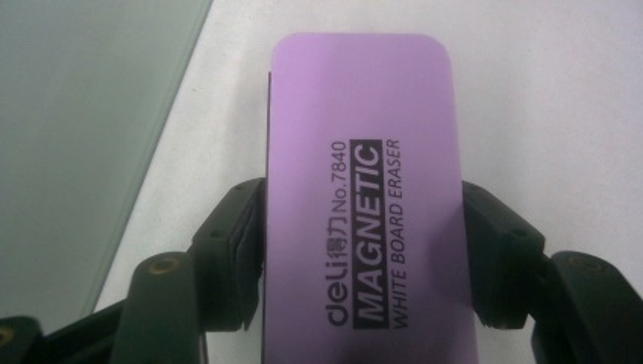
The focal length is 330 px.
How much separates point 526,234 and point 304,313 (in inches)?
1.89

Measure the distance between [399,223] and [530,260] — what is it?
0.027m

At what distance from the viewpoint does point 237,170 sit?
0.370 ft

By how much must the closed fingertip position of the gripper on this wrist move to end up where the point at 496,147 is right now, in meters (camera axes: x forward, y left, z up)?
(0.007, -0.055, 0.020)

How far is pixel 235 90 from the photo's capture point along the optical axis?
11.8cm

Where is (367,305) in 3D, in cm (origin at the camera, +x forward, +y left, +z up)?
(6.8, -1.0, -2.6)

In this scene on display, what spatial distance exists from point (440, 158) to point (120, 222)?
3.87 inches

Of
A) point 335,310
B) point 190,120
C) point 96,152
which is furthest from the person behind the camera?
point 190,120

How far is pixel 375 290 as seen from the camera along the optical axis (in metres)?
0.069

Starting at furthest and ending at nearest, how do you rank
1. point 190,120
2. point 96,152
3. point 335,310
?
point 190,120 > point 96,152 > point 335,310

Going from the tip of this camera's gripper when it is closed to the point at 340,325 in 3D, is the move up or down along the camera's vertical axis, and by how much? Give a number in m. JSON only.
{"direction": "down", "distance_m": 0.022}

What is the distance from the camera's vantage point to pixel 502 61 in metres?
0.128

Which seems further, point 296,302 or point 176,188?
point 176,188

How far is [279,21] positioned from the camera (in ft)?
0.411

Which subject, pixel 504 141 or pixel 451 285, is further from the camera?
pixel 504 141

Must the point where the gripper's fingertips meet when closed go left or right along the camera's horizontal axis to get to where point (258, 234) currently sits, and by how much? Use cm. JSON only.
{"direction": "left", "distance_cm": 2.6}

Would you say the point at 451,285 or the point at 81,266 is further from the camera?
the point at 81,266

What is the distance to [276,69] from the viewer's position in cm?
8.0

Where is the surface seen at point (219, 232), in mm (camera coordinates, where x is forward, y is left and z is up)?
(70, 22, -11)

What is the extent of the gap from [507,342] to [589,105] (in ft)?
0.315

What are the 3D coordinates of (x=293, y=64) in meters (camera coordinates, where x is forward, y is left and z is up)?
(0.080, 0.007, 0.029)

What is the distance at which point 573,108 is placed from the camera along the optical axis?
12.7cm

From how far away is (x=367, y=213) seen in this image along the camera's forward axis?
0.073 metres

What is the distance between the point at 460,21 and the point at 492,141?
0.166 ft

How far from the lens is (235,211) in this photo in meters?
0.078

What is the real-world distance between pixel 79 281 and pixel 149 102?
0.192 feet

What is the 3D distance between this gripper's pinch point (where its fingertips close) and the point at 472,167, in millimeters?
47
